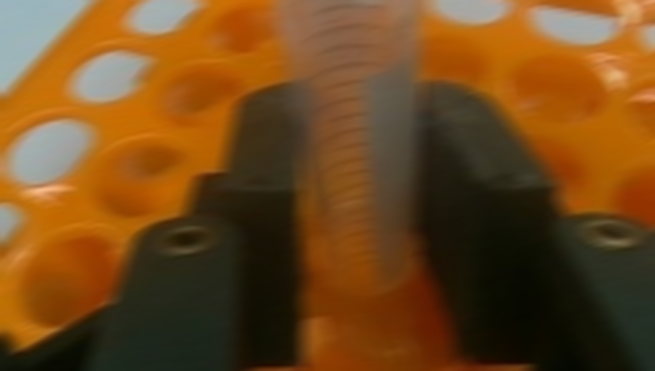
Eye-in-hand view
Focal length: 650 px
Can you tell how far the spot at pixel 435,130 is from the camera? Approximately 89 mm
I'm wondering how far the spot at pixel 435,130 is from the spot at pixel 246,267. Approximately 33 mm
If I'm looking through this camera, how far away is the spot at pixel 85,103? Approximately 135 mm
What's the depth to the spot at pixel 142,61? Approximately 146 mm
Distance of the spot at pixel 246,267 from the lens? Approximately 74 mm
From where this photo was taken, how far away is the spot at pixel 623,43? Approximately 132 mm
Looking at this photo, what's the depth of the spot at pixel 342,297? Approximately 96 mm
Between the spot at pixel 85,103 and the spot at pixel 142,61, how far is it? Approximately 18 mm
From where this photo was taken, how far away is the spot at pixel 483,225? Approximately 76 mm
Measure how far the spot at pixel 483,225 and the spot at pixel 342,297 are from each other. Approximately 28 mm
